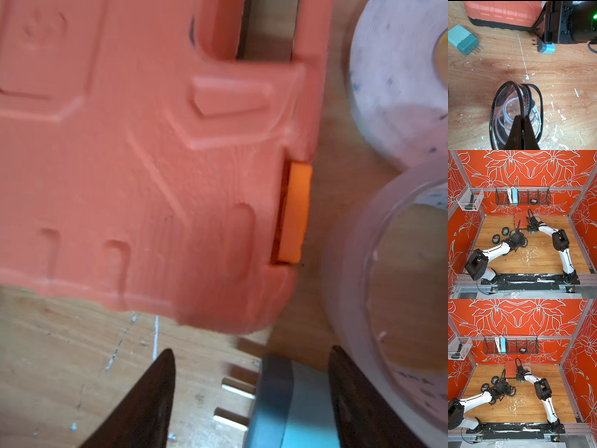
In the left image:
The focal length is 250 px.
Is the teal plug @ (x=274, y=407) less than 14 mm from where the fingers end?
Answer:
No
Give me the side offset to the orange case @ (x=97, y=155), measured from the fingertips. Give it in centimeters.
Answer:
Left: 5.6 cm
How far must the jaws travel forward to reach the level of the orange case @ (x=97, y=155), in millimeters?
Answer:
Approximately 26 mm
